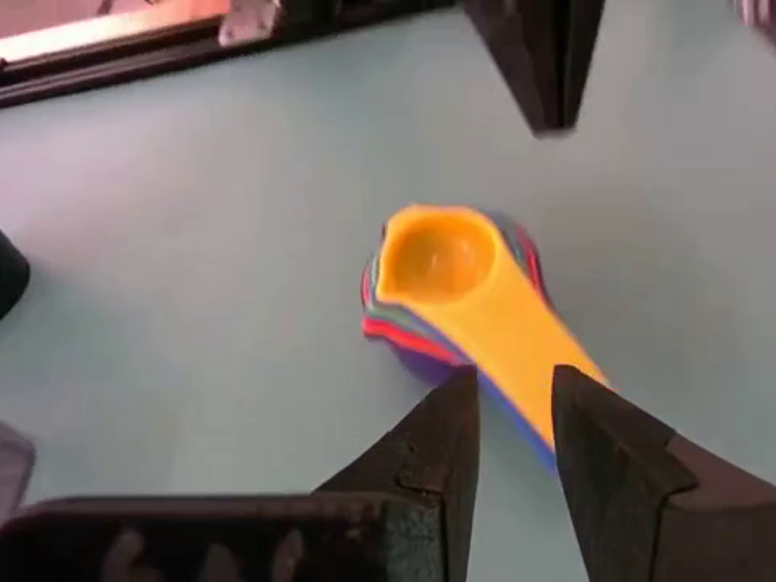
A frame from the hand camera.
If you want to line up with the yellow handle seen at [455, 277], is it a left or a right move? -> For the yellow handle seen at [455, 277], it's left.
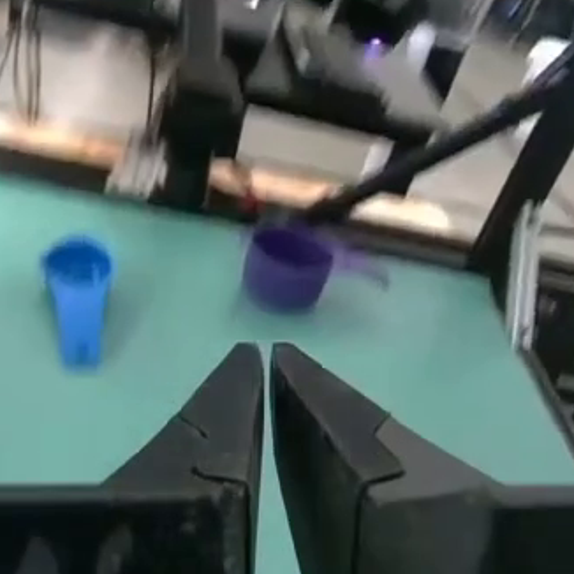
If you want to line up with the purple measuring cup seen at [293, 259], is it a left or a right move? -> For the purple measuring cup seen at [293, 259], it's right.
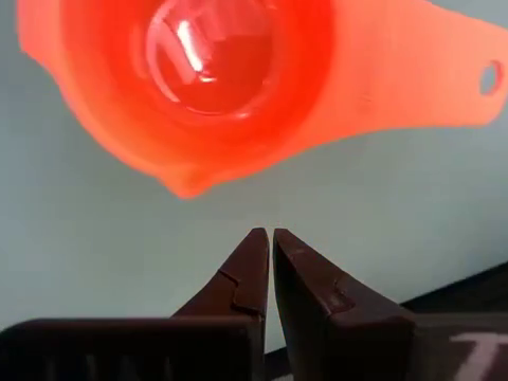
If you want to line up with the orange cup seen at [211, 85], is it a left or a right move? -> For the orange cup seen at [211, 85], it's left.
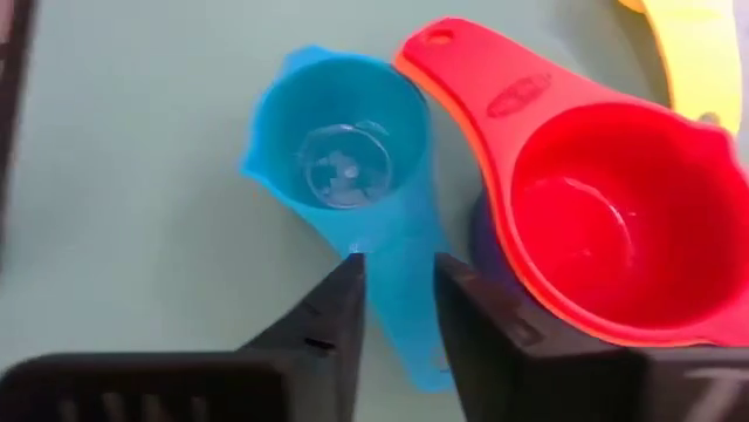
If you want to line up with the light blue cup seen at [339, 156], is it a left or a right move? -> For the light blue cup seen at [339, 156], it's left.
